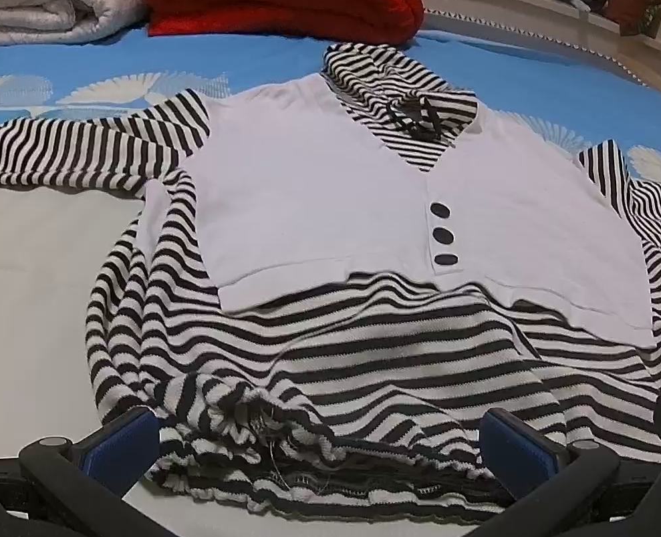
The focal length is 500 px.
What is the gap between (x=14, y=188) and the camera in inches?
18.12

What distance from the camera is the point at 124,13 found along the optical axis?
890mm

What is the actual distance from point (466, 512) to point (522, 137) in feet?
1.867

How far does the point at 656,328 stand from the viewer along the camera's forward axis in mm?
380

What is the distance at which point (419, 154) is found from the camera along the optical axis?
58.9 centimetres

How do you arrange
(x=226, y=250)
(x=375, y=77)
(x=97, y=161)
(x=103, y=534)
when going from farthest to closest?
(x=375, y=77), (x=97, y=161), (x=226, y=250), (x=103, y=534)

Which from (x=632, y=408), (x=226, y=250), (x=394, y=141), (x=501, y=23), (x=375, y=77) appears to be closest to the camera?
(x=632, y=408)

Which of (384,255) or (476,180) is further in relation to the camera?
(476,180)

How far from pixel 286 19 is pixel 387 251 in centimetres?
75.2

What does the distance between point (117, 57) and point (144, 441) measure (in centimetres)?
89.7

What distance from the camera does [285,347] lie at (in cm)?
32.5

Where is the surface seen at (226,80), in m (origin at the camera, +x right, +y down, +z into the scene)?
(-0.163, -0.298, 0.739)

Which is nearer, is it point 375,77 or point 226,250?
point 226,250

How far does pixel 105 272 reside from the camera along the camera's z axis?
0.346 meters

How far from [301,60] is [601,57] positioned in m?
1.138

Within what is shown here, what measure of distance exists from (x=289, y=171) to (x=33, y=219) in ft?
0.868

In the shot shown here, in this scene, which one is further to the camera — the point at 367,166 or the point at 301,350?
the point at 367,166

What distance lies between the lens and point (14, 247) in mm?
387

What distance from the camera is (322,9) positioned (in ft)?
3.091

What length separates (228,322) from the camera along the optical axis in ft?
1.107

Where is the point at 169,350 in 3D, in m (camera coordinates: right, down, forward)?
(-0.104, 0.052, 0.309)

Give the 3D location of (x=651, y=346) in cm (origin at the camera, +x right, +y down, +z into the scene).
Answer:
(27.8, 6.4, 36.3)

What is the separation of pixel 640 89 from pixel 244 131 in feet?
3.937
